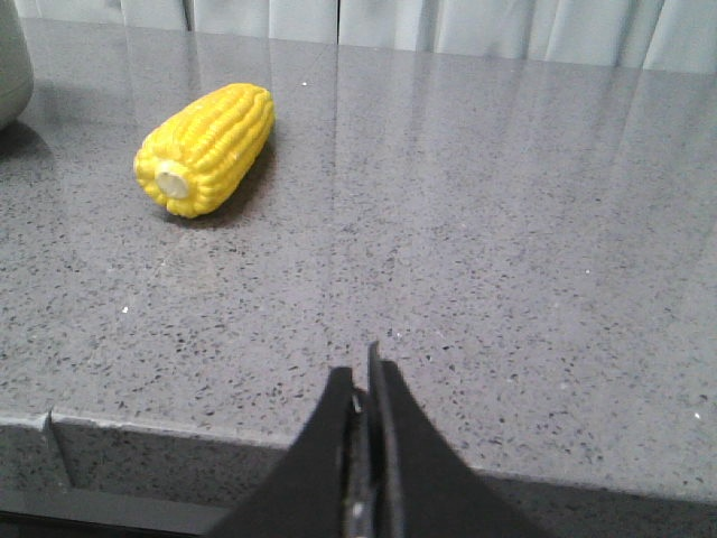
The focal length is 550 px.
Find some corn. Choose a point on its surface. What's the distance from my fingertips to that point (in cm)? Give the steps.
Where the fingertips would meet: pixel (369, 407), depth ~ 11.7 cm
Corn: pixel (193, 161), depth ~ 27.8 cm
Forward = object depth - fingertip depth = 27.8 - 11.7 = 16.1 cm
Right of the fingertips ~ -8.4 cm
Down from the fingertips ~ -7.9 cm
Total distance = sqrt(forward**2 + right**2 + down**2) = sqrt(16.1**2 + (-8.4)**2 + (-7.9)**2) = 19.8 cm
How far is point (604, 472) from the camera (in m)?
0.18
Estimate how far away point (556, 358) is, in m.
0.23
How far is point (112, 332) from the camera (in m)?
0.22
